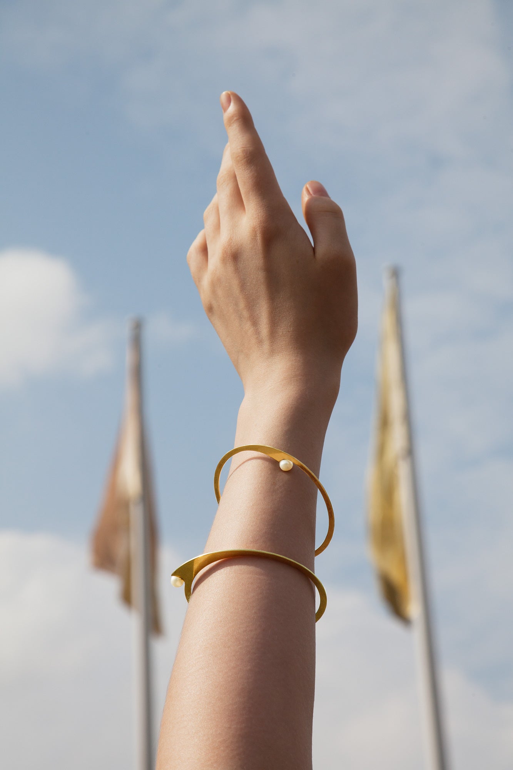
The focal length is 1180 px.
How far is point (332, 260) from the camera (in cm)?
73.2
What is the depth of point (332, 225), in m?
0.755
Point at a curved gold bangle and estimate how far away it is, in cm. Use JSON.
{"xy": [216, 556], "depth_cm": 61.0}
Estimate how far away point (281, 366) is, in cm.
70.0
